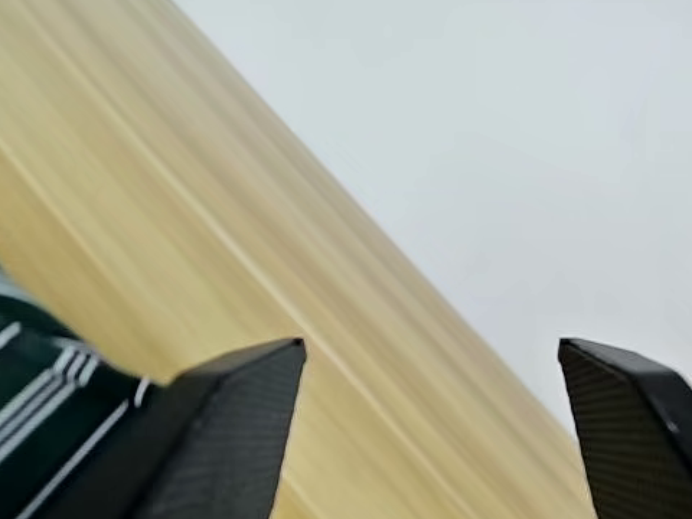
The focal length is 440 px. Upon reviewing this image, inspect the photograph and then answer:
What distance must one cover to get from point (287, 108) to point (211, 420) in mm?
686

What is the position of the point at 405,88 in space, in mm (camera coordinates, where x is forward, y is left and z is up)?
(652, -87, 239)

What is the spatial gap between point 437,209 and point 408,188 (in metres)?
0.053

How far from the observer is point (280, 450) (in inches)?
3.50

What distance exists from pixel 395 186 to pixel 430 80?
150mm

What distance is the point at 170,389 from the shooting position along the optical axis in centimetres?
6.9

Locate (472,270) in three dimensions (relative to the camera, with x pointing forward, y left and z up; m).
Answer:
(0.634, -0.186, -0.016)

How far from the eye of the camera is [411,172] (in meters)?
0.653

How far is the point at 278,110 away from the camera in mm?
708

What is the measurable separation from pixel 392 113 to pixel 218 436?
2.109 feet

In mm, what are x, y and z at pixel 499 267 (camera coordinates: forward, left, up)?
(622, -223, -11)

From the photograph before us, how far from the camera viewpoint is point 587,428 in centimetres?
7.9

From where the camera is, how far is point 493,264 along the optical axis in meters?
0.624

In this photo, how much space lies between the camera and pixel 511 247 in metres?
0.616

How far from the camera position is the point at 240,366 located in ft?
0.242

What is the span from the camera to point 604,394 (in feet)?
0.234
